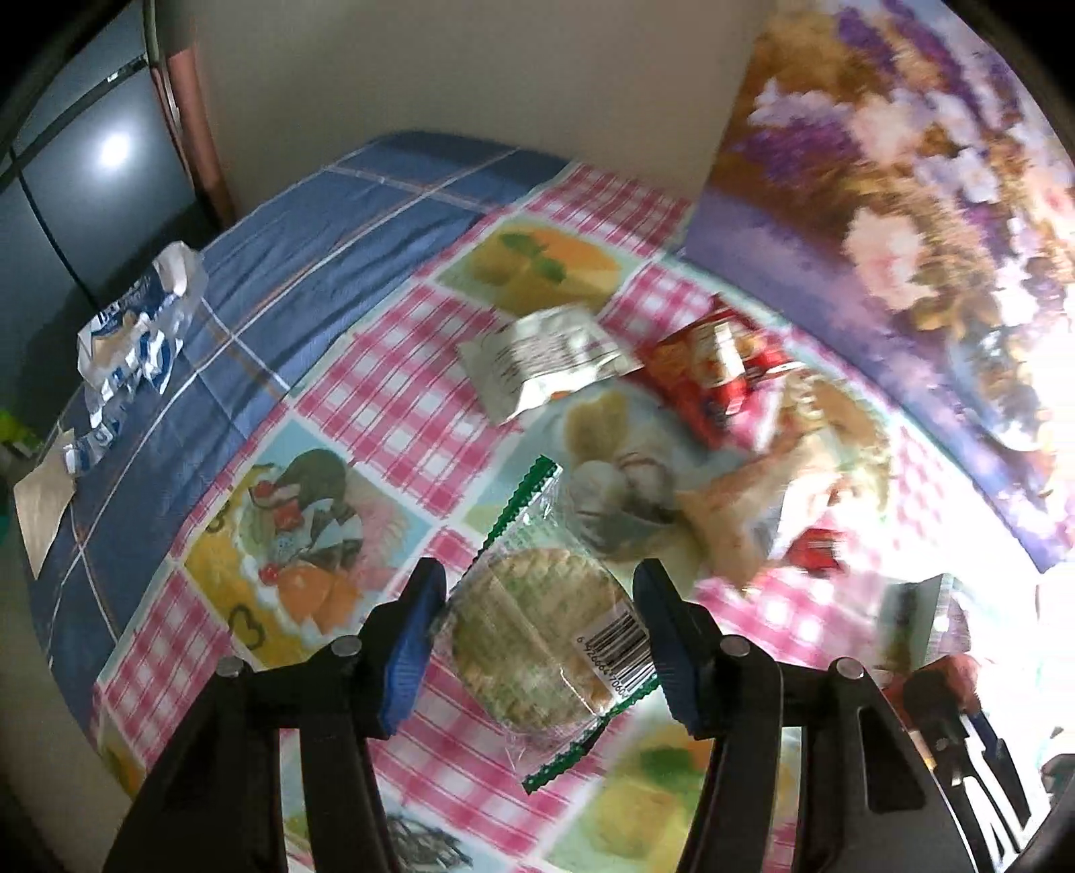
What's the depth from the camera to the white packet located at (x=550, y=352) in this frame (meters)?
approx. 0.219m

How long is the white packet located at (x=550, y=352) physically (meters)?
approx. 0.080m

